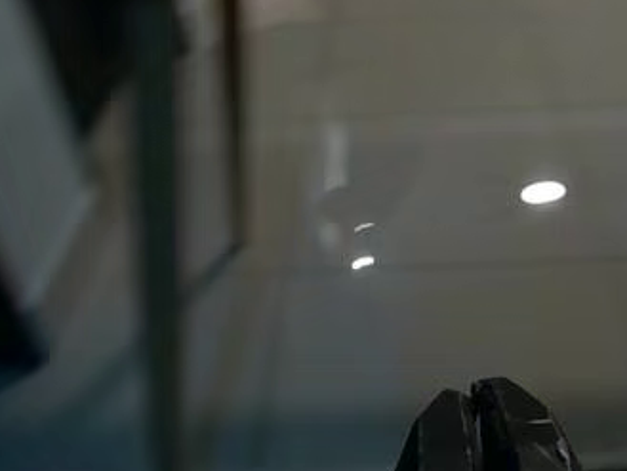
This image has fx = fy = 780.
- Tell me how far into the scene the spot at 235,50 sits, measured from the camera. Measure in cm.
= 112.3
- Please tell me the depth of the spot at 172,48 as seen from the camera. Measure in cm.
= 70.4
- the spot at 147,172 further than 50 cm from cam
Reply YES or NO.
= YES
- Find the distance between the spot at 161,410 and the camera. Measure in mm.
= 861
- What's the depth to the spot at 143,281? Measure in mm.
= 798
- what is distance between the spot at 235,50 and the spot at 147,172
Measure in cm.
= 43.0
